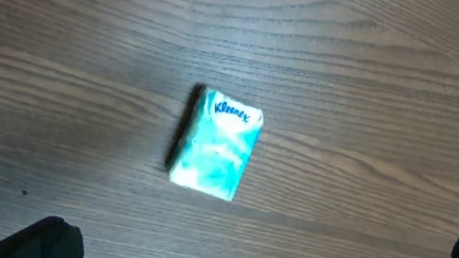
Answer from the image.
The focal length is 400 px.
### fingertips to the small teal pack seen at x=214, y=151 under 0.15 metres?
no

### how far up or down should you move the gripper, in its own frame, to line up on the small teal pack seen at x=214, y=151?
down by 0.092 metres

